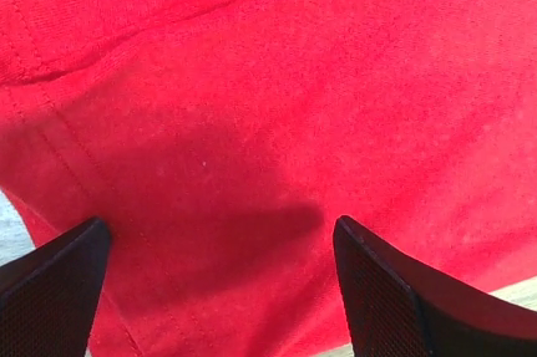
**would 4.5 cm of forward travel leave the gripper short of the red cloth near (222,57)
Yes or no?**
No.

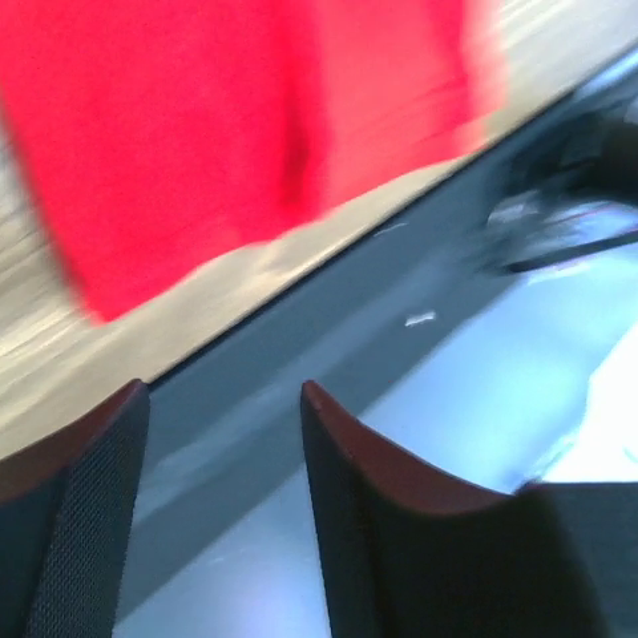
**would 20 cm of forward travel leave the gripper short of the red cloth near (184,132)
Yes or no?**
No.

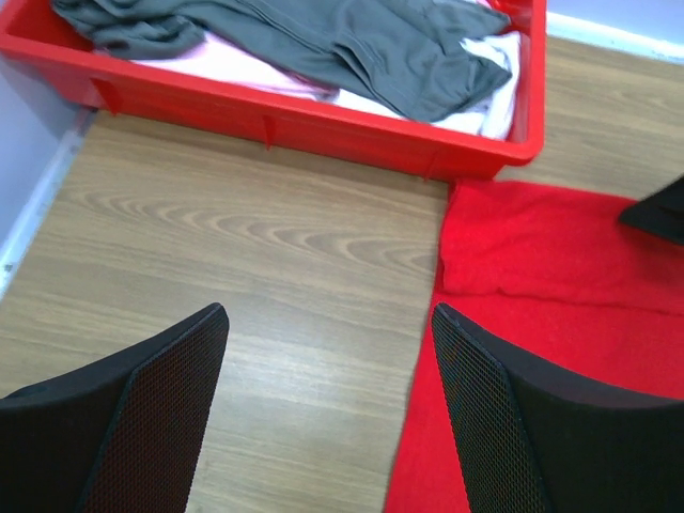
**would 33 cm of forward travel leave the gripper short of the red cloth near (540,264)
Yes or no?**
No.

